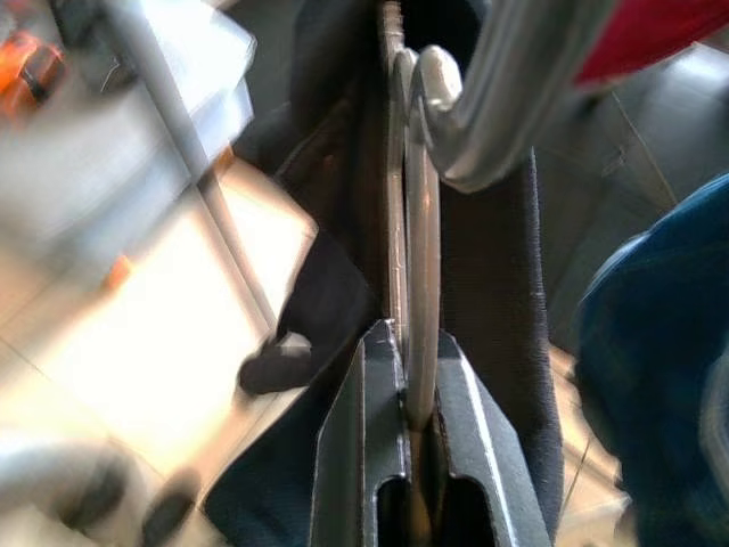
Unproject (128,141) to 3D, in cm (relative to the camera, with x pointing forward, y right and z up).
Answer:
(78.5, -40.0, 21.0)

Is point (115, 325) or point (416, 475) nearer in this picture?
point (416, 475)

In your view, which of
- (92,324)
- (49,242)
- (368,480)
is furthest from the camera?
(92,324)

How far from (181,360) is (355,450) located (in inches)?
39.44

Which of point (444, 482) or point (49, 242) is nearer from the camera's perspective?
point (444, 482)

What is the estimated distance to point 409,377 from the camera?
0.242 feet

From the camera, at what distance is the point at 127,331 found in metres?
1.000

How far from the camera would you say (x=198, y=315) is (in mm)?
1031

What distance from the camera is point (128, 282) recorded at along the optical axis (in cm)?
105.4

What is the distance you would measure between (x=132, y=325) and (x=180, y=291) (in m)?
0.123

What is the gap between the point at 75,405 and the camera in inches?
35.81

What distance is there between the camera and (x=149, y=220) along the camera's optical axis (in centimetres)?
86.2

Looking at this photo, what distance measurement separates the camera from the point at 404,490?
0.207 feet

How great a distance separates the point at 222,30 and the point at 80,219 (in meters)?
0.505

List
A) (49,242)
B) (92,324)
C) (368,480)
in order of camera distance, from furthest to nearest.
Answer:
1. (92,324)
2. (49,242)
3. (368,480)

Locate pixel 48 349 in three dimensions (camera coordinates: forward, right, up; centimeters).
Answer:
(96.6, -66.1, -17.8)

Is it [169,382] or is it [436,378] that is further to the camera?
[169,382]

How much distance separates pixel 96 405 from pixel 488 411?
103.7 centimetres

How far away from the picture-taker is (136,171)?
2.539ft

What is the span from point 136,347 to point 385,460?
3.444 ft

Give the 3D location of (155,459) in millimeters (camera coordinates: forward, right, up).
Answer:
(865, -391, -368)

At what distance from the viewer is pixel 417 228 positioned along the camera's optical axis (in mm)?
71

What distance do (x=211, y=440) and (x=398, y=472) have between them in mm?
937
